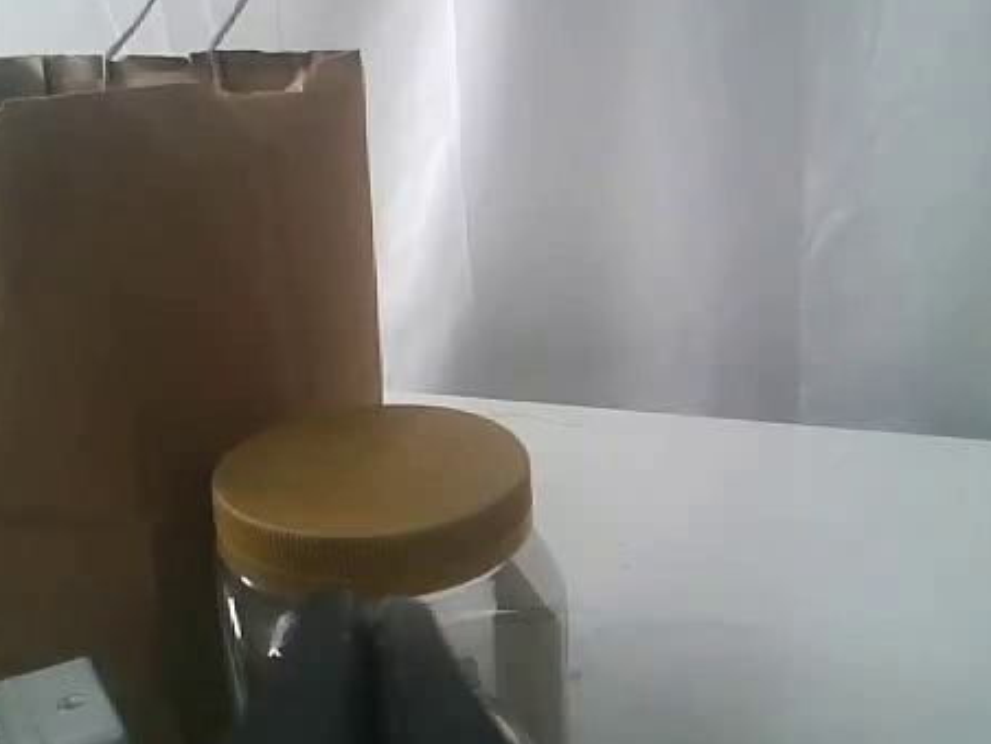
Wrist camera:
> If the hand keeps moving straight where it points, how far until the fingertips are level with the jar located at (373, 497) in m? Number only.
0.167
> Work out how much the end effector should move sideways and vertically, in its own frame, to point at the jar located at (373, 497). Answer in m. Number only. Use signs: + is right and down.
+0.004, +0.061
